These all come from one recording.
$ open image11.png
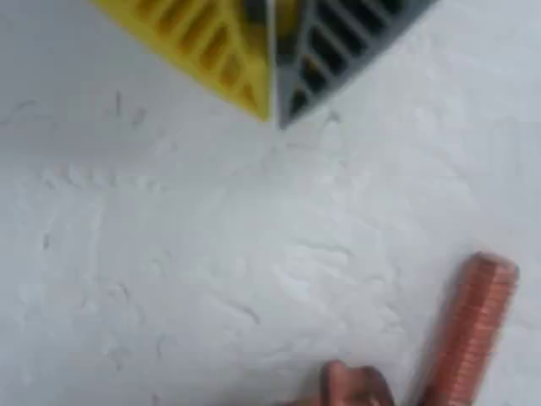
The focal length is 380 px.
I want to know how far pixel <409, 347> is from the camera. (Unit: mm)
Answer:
Pixel <409, 347> sits about 142 mm away.
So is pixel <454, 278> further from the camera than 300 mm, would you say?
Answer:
No
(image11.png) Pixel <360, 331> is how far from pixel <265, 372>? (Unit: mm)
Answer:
Straight line: 38 mm.
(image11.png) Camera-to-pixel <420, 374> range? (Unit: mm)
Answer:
Roughly 141 mm from the viewpoint.
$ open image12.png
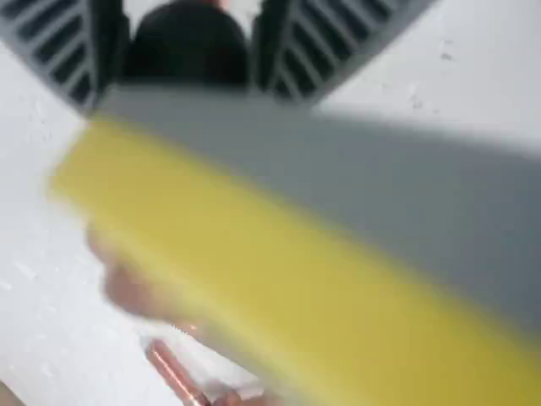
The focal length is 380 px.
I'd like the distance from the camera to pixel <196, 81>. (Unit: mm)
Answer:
Around 81 mm.
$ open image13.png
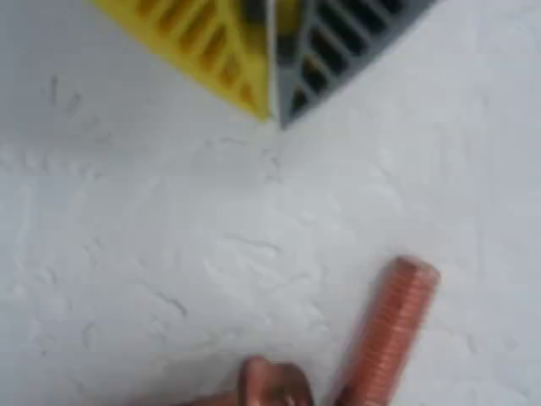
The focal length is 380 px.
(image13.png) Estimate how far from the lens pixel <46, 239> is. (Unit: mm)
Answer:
Close to 129 mm.
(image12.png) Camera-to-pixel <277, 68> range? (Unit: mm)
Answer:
Depth: 76 mm.
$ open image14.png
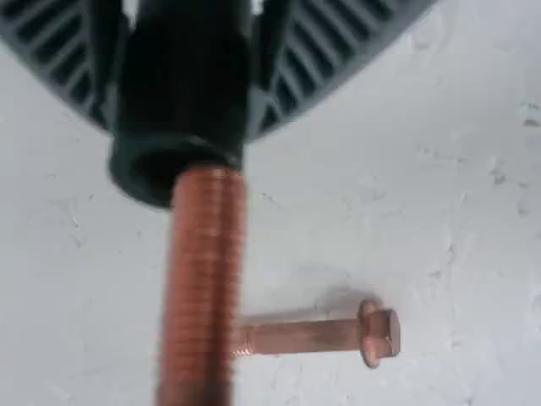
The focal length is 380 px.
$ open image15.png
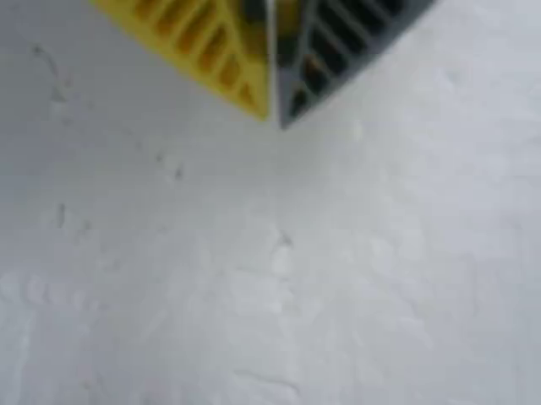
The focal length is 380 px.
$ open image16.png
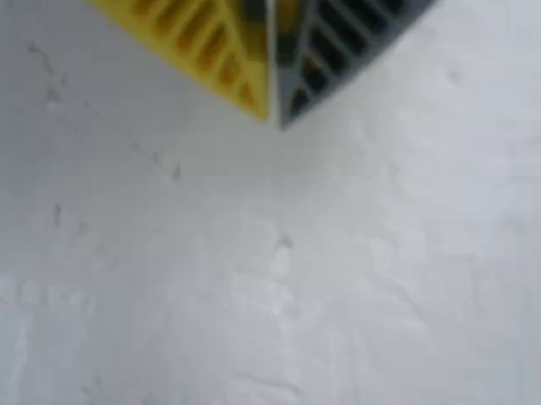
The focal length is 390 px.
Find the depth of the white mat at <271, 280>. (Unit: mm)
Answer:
It's about 153 mm away.
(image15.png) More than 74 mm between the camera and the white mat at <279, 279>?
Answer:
Yes
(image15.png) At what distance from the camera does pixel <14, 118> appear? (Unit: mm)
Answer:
The depth is 163 mm.
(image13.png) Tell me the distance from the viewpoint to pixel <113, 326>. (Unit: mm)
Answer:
Looks like 132 mm.
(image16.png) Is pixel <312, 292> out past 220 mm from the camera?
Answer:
No
